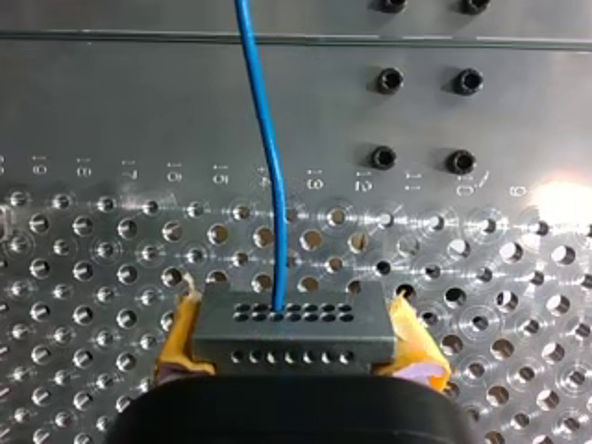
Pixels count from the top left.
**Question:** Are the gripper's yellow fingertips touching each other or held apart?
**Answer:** Held apart

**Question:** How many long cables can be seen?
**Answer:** One

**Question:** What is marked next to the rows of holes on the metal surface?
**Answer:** A row of numbers

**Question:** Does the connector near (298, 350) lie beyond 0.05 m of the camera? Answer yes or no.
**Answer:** yes

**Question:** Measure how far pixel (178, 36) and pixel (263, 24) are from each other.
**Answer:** 0.035 m

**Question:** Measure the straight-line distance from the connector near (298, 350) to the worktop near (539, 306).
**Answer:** Straight line: 0.153 m.

